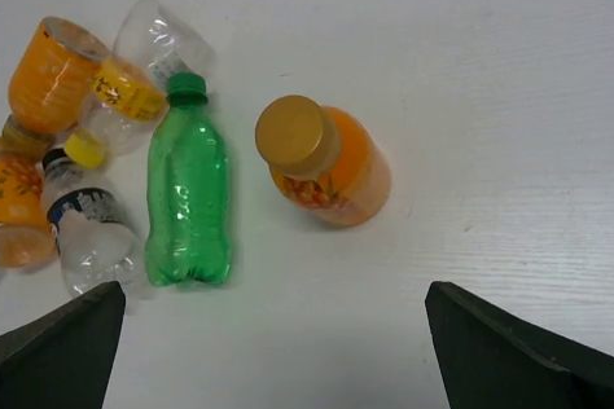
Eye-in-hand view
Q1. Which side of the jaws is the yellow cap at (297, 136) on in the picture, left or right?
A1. right

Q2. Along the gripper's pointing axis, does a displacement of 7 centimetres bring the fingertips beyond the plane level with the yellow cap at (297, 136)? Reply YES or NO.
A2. NO

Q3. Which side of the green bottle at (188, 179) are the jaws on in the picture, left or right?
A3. right

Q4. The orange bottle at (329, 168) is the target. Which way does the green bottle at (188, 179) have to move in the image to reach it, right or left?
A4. right

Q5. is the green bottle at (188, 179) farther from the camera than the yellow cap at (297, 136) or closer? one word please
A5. farther

